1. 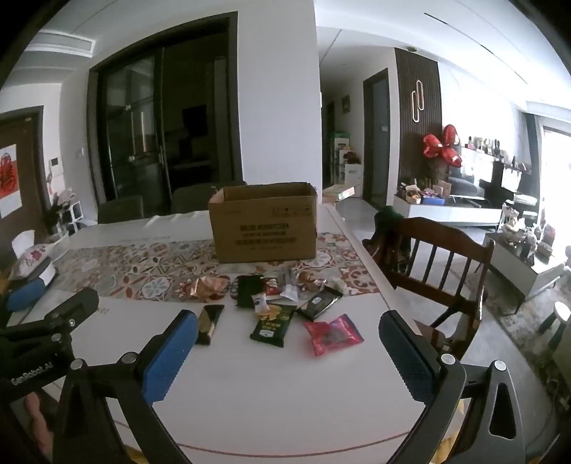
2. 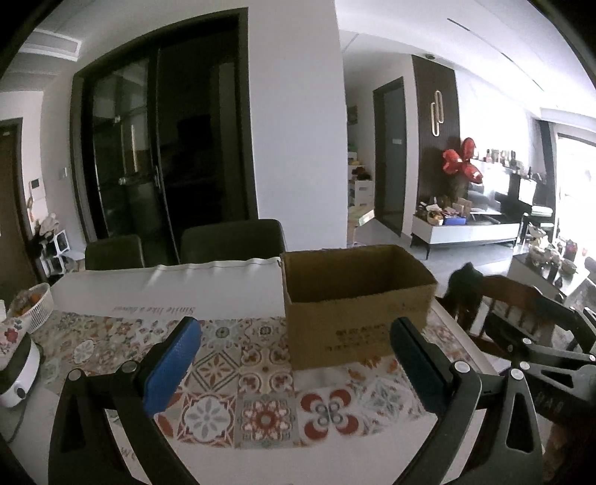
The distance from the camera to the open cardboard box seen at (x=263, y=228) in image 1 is 0.5 meters.
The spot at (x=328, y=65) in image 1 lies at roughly 2.7 meters from the camera.
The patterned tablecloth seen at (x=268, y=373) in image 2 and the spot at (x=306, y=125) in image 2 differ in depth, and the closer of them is the patterned tablecloth seen at (x=268, y=373) in image 2.
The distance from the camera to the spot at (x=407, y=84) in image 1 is 1.8 meters.
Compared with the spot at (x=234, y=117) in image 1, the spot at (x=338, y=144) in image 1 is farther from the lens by 2.6 meters.
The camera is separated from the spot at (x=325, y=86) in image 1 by 3.6 meters.
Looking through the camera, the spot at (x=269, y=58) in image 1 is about 1.2 meters away.
